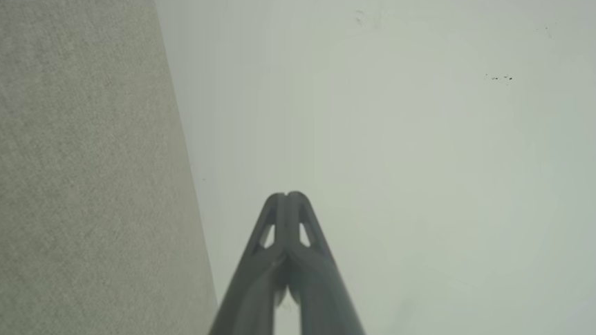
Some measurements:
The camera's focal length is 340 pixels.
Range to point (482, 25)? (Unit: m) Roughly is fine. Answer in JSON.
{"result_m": 0.49}
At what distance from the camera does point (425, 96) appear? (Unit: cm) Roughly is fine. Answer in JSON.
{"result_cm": 54}
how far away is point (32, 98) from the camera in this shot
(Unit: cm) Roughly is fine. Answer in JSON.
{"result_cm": 17}
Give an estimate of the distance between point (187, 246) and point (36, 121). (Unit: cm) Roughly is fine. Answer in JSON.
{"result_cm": 25}
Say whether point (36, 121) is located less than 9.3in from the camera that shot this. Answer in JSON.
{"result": true}
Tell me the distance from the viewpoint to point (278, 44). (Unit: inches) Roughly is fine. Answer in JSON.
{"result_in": 20}
